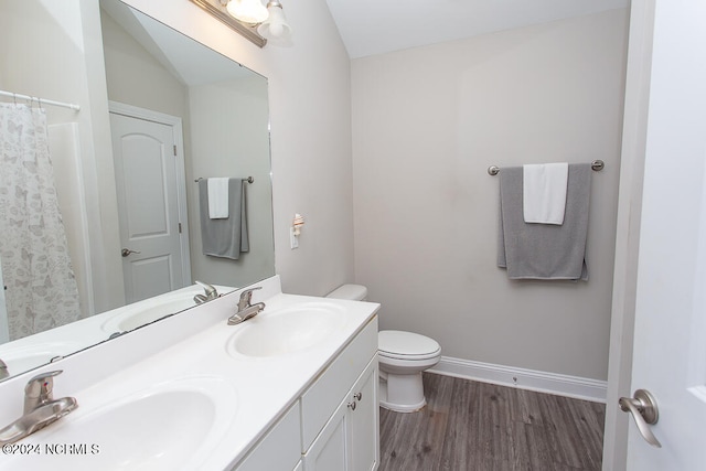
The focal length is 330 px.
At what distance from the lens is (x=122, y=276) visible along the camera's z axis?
1.01 m

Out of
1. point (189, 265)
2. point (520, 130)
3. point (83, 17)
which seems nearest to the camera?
point (83, 17)

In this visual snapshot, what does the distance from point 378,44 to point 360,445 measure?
2402 millimetres

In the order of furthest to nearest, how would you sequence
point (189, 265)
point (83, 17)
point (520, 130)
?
1. point (520, 130)
2. point (189, 265)
3. point (83, 17)

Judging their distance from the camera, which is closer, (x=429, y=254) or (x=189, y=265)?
(x=189, y=265)

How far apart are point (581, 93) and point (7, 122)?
254 cm

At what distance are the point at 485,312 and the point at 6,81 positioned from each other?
2.49 metres

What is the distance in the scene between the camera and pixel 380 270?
8.45 ft

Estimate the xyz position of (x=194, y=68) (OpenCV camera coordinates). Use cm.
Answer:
(-60, -63, 125)

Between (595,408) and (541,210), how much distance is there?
128 centimetres

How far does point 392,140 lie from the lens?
2418 mm

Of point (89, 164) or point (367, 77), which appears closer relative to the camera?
point (89, 164)

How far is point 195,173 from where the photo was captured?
128cm

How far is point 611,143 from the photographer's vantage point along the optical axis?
6.36 feet

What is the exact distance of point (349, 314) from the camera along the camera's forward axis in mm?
1361

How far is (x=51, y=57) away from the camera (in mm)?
825

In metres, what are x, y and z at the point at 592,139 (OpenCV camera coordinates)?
(1.43, -0.57, 1.97)

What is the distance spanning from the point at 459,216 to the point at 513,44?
112 cm

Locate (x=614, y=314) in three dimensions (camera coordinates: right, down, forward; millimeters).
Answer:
(980, 297, 1237)

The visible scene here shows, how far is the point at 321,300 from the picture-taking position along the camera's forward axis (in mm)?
1505

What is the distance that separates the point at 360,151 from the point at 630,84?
166 centimetres

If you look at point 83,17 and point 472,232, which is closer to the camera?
point 83,17

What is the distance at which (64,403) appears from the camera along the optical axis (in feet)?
2.36
